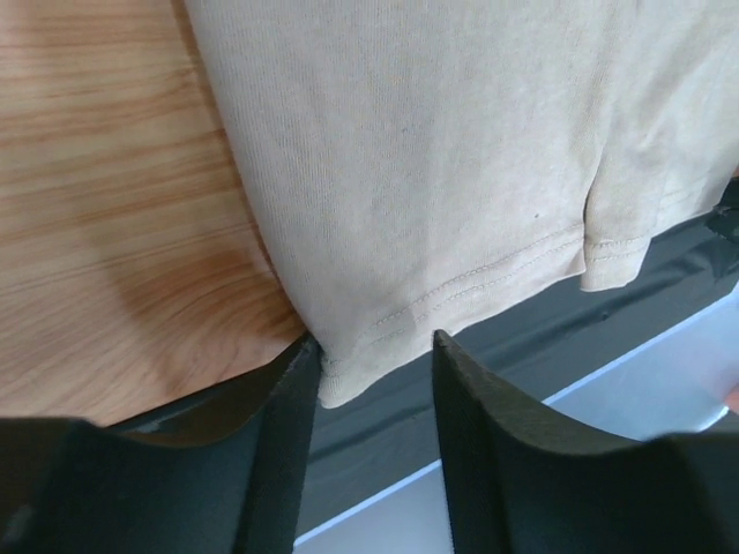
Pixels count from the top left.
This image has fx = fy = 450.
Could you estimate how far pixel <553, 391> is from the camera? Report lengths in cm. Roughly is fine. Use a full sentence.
Looking through the camera, pixel <553, 391> is about 28 cm away.
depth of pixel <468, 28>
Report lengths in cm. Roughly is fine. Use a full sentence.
Seen from the camera, pixel <468, 28> lies at a depth of 11 cm.
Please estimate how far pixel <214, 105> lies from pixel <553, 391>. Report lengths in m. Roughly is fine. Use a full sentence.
The distance of pixel <214, 105> from pixel <553, 391> is about 0.25 m.
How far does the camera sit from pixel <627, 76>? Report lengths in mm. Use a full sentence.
Pixel <627, 76> sits 148 mm from the camera.
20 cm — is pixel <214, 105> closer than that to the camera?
yes
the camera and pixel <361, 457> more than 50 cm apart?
no
